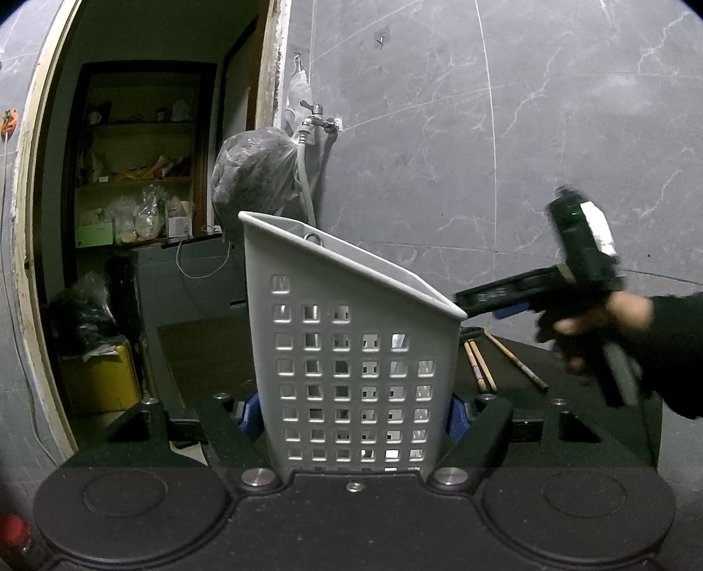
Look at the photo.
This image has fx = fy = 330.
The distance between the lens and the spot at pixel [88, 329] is 121 cm.
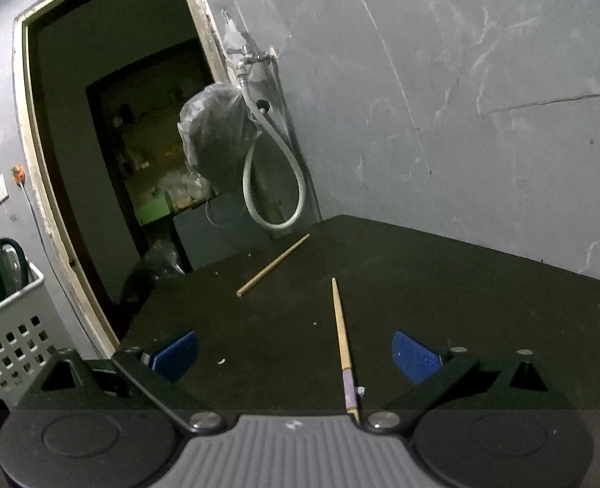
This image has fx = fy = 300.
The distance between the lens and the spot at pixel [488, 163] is 26 cm.
